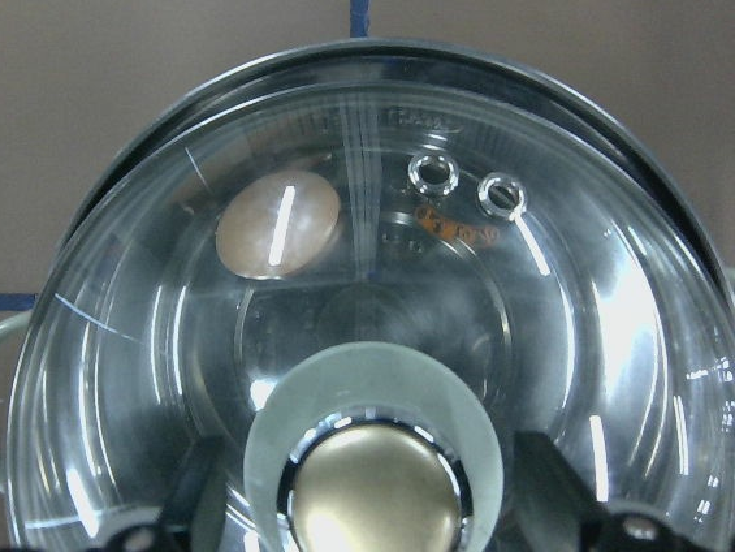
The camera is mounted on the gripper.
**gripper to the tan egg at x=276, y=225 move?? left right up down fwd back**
Left 32 mm; up 52 mm; forward 112 mm.

